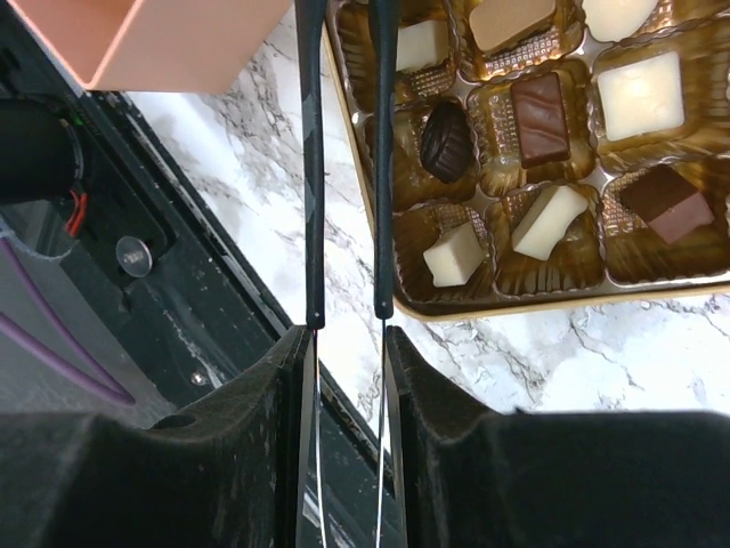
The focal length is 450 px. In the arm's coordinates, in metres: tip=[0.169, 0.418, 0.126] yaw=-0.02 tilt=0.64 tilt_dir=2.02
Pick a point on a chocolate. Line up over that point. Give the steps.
Chocolate: at (667, 202)
Where the gripper would land: (400, 279)
Error right in the image ≈ 0.103 m
Error up in the image ≈ 0.038 m
Image right, in the arm's axes = (cos(yaw), sin(yaw)) = (cos(-0.02), sin(-0.02)) = (1.000, -0.020)
Image up, in the arm's axes = (-sin(yaw), cos(yaw)) = (0.020, 1.000)
Move = error right × image right + error up × image up = 0.103 × (1.000, -0.020) + 0.038 × (0.020, 1.000) = (0.104, 0.036) m
Target = tip + move = (0.169, 0.418) + (0.104, 0.036) = (0.273, 0.454) m
Distance to move = √(0.104² + 0.036²) = 0.110 m
Lined up before moving (within 0.02 m)? 0.110 ≥ 0.02, so no
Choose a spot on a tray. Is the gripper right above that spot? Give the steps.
Tray: at (609, 259)
Where the gripper would land: (400, 279)
Error right in the image ≈ 0.087 m
Error up in the image ≈ 0.014 m
Image right, in the arm's axes = (cos(yaw), sin(yaw)) = (cos(-0.02), sin(-0.02)) = (1.000, -0.020)
Image up, in the arm's axes = (-sin(yaw), cos(yaw)) = (0.020, 1.000)
Move = error right × image right + error up × image up = 0.087 × (1.000, -0.020) + 0.014 × (0.020, 1.000) = (0.087, 0.012) m
Target = tip + move = (0.169, 0.418) + (0.087, 0.012) = (0.256, 0.430) m
Distance to move = √(0.087² + 0.012²) = 0.088 m
Lined up (within 0.02 m)? 0.088 ≥ 0.02, so no
